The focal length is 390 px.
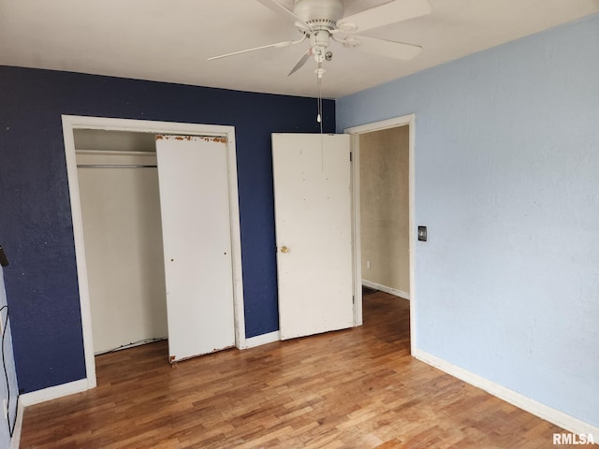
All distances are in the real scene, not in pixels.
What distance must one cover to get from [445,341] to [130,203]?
2945 mm

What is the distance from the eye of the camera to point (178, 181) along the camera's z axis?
324 centimetres

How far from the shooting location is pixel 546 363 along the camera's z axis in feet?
7.86

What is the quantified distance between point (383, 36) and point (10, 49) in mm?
2138

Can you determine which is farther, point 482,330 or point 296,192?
point 296,192

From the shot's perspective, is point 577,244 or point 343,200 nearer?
point 577,244

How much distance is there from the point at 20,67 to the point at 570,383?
13.0ft

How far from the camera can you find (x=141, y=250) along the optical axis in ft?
12.2

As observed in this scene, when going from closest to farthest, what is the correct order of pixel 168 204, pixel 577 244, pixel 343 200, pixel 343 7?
pixel 343 7 < pixel 577 244 < pixel 168 204 < pixel 343 200

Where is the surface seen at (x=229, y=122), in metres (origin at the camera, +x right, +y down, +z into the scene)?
(-0.60, -0.89, 3.41)

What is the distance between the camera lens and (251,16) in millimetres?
1917

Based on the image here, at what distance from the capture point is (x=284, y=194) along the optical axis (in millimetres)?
3576

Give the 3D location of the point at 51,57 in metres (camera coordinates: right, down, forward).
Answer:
(-1.53, -1.03, 2.44)

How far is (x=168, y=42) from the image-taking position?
2.25m

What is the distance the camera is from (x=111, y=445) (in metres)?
2.28

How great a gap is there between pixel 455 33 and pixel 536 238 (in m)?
1.30

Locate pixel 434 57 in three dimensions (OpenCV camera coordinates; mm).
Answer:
(919, -1136, 2684)

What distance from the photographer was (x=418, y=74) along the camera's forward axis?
3.04 m

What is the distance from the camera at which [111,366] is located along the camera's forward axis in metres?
3.31

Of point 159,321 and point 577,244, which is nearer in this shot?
point 577,244

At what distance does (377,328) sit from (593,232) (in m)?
2.24

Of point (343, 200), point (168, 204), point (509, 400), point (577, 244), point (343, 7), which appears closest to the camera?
point (343, 7)

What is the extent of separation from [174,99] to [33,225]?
4.52 ft
